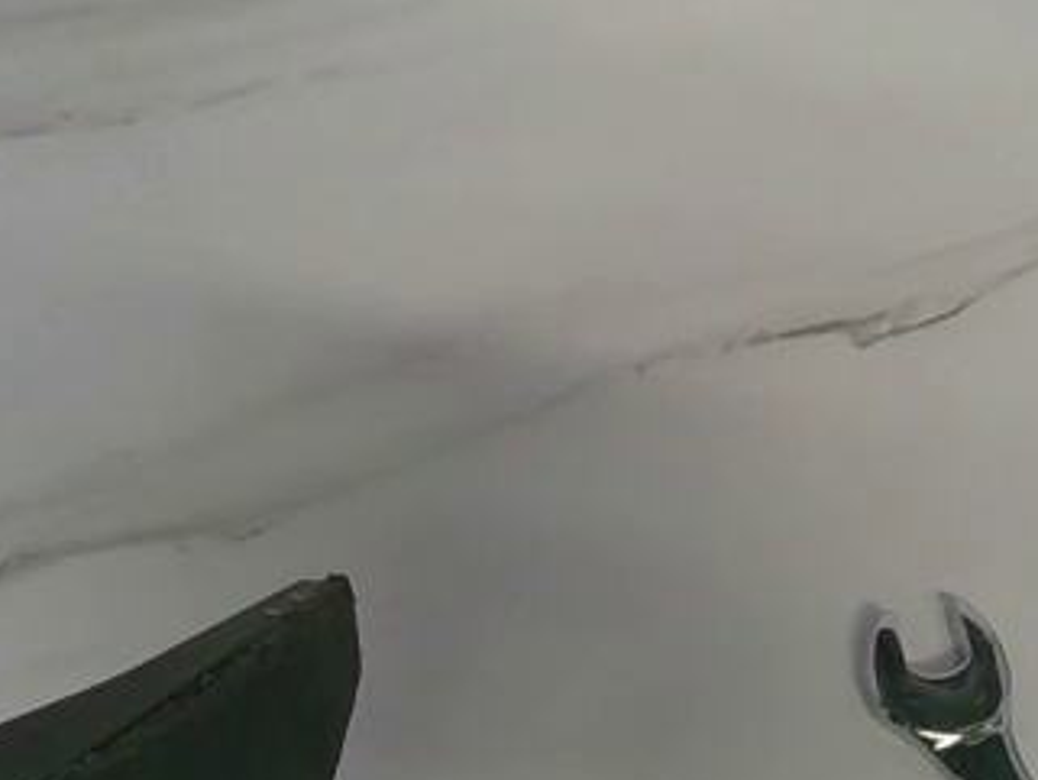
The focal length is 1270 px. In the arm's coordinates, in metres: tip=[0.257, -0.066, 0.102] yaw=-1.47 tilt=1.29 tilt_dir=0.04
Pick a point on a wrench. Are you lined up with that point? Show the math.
Wrench: pixel (945, 710)
Spot straight below the gripper: (577, 738)
Offset right in the image ≈ 0.070 m
Offset up in the image ≈ 0.007 m
Image right, in the arm's axes = (cos(yaw), sin(yaw)) = (cos(-1.47), sin(-1.47)) = (0.101, -0.995)
Image up, in the arm's axes = (-sin(yaw), cos(yaw)) = (0.995, 0.101)
Move = offset right * image right + offset up * image up = 0.070 * (0.101, -0.995) + 0.007 * (0.995, 0.101) = (0.014, -0.069) m
Goal = tip + move = (0.257, -0.066) + (0.014, -0.069) = (0.271, -0.135) m
Length of the move = sqrt(0.014^2 + (-0.069)^2) = 0.070 m
Lined up (within 0.02 m)? 0.070 >= 0.02, so no
